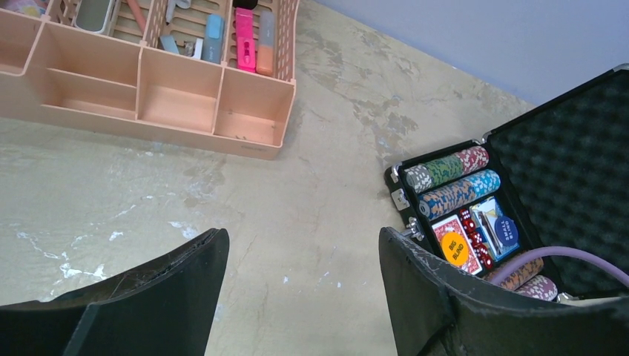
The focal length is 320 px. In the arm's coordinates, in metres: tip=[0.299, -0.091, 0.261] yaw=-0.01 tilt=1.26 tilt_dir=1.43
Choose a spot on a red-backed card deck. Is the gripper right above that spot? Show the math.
Red-backed card deck: at (449, 225)
Going straight down, the gripper lands at: (228, 283)
Offset right in the image ≈ 0.309 m
Offset up in the image ≈ 0.090 m
Image right, in the arm's axes = (cos(yaw), sin(yaw)) = (cos(-0.01), sin(-0.01)) = (1.000, -0.010)
Image up, in the arm's axes = (-sin(yaw), cos(yaw)) = (0.010, 1.000)
Move = offset right * image right + offset up * image up = 0.309 * (1.000, -0.010) + 0.090 * (0.010, 1.000) = (0.310, 0.087) m
New position = tip + move = (0.299, -0.091) + (0.310, 0.087) = (0.609, -0.004) m
Length of the move = sqrt(0.310^2 + 0.087^2) = 0.322 m
Lined up (within 0.02 m)? 0.322 >= 0.02, so no
